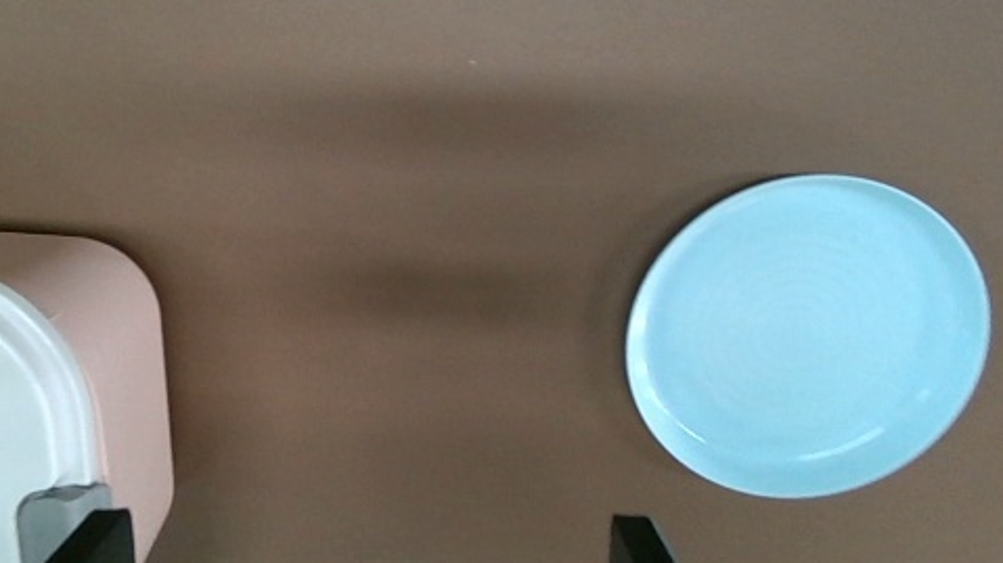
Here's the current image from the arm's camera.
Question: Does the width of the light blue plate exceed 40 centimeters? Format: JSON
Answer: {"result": false}

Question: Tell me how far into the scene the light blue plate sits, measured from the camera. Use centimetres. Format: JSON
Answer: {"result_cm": 44.1}

